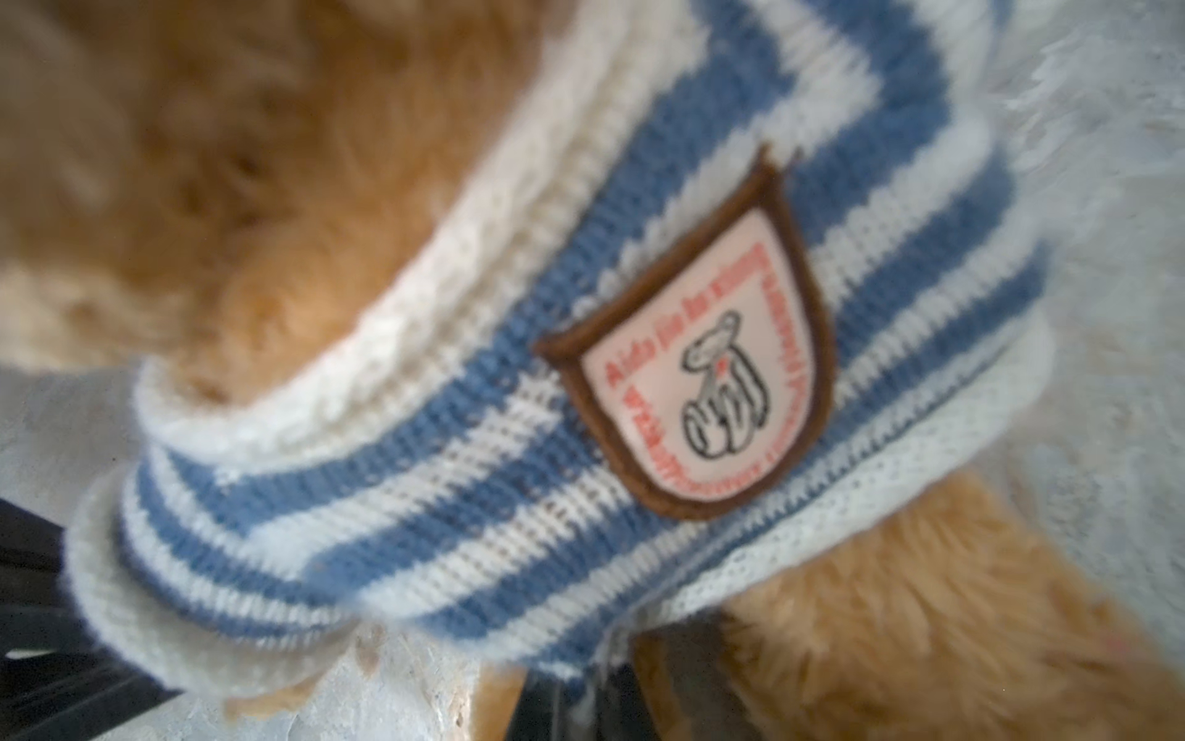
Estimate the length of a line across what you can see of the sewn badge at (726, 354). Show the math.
Actual span ≈ 3.4 cm
Edge pixels: (606, 457), (813, 281)
Apparent span = √((813 − 606)² + (457 − 281)²) = 272 px
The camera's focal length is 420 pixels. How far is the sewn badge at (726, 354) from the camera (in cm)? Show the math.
Depth = focal length × actual span ÷ apparent span = 420 × 3.4 ÷ 272 = 5.2 cm
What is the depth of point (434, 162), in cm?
4.7
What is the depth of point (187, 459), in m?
0.056
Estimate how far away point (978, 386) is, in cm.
6.4
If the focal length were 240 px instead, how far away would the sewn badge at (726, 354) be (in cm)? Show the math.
Depth = focal length × actual span ÷ apparent span = 240 × 3.4 ÷ 272 = 3.0 cm
